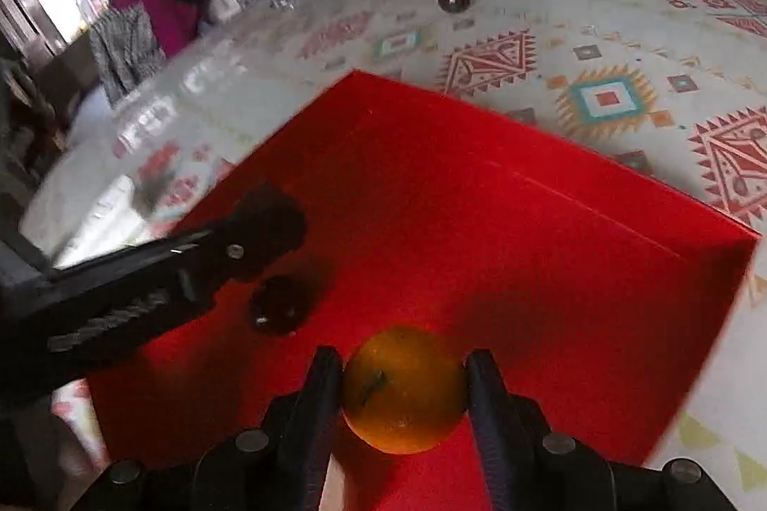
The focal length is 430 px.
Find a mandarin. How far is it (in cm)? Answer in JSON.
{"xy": [404, 388], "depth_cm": 10.0}
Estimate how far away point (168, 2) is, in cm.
75.6
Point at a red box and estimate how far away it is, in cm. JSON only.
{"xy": [512, 219], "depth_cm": 18.8}
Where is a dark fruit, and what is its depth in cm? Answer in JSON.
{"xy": [279, 303], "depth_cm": 17.6}
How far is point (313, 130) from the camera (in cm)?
24.6
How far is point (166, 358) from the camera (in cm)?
20.1
